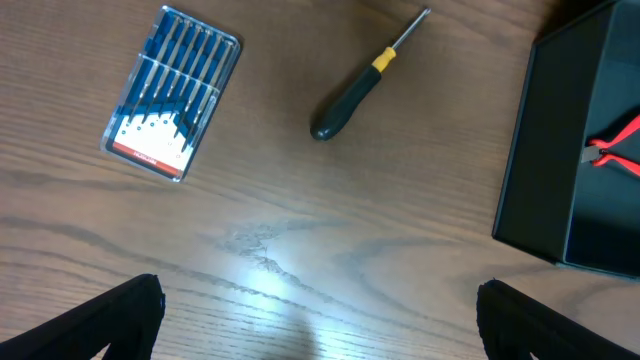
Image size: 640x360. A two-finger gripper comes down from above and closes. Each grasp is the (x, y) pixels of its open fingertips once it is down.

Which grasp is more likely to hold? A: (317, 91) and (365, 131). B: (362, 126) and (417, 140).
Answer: A

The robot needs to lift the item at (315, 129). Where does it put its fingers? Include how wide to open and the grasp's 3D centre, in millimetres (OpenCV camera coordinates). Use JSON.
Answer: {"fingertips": [[336, 80], [370, 111]], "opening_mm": 40, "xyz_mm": [27, -73, 281]}

